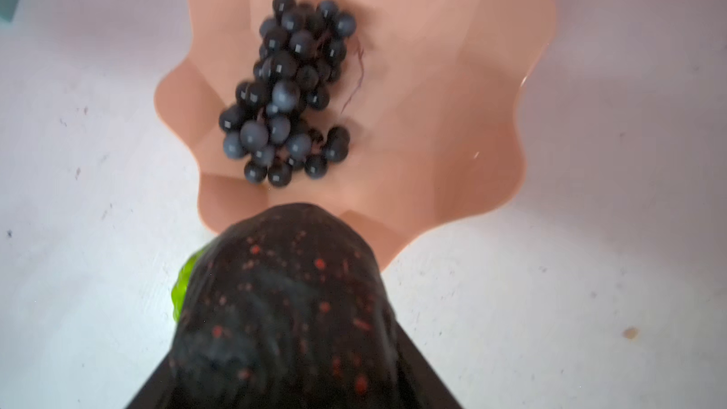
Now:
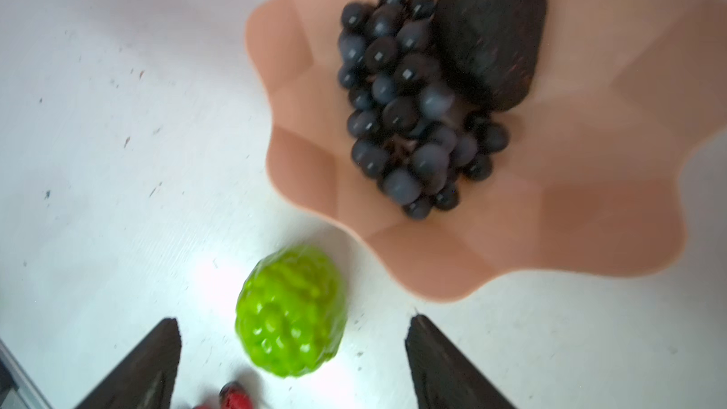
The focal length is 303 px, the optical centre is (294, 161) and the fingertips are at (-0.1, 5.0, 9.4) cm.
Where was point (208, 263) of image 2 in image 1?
[159, 270]
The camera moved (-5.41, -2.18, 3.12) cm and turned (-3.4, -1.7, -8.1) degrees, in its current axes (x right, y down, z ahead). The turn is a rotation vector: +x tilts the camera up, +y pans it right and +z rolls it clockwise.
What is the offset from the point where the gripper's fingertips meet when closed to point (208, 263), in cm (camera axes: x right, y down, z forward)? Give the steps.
Same point in image 1: (159, 270)
Lens distortion: small
Without the rotation = (159, 270) rotated by (3.4, 1.7, 8.1) degrees = (160, 230)
Parallax in x = 160 − 208 = -48 px
Pixels from centre = 160 − 294 = -134 px
Depth = (focal length × move right − pixels from centre × move ahead) ÷ parallax = (303 × (-5.41) − (-134) × 3.12) ÷ (-48) = (-1639.23 − (-418.08)) ÷ (-48) = -1221.15 ÷ (-48) = 25.4 cm
Right of the camera ≈ -7.2 cm
Down from the camera ≈ 8.0 cm
Offset = (right, down, depth) − fingertips = (-7.2, 8.0, 25.4) − (-0.1, 5.0, 9.4) = (-7.1, 3.0, 16.0) cm
Is that point where the fingertips would close? no
